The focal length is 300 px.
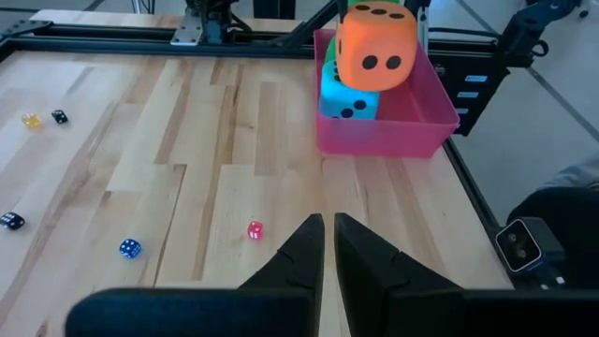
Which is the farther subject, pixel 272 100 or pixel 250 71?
pixel 250 71

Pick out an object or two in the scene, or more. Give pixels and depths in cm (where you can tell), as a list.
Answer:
- tray [411, 131]: 38.9 cm
- orange die [376, 47]: 34.1 cm
- table [215, 140]: 42.7 cm
- teal die [346, 98]: 40.4 cm
- green die [329, 54]

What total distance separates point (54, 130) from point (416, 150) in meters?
0.504

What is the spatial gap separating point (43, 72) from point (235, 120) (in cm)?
35.3

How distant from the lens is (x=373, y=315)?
2.64 inches

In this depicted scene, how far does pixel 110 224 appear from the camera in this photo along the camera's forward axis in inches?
12.97

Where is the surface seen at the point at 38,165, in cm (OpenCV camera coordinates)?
(-33.1, -0.8, 37.7)

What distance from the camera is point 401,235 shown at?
34.5cm

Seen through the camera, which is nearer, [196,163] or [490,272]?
[490,272]

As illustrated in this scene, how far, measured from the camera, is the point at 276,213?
13.90 inches

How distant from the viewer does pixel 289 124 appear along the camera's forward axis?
18.15 inches

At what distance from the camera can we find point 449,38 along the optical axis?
26.28 inches

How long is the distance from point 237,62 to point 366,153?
0.316 meters

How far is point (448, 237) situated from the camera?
0.348m

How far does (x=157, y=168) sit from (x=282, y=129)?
0.586 ft

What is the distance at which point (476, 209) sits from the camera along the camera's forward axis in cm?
37.6

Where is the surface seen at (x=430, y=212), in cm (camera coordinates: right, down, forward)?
(15.6, 5.0, 37.0)

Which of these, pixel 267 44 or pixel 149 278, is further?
pixel 267 44
